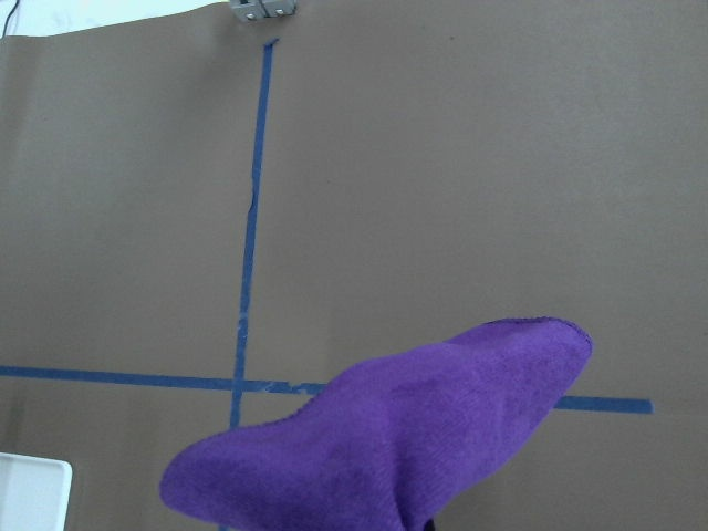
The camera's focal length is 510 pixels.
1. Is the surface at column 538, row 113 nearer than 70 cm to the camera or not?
yes
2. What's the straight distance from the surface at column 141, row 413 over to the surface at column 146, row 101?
32.9 cm
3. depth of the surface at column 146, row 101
55.9 cm
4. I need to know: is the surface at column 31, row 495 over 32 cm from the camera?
yes
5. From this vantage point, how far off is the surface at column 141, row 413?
46.6 cm
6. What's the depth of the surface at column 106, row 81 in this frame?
58.2 cm
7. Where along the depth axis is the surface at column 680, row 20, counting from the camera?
42.3 cm
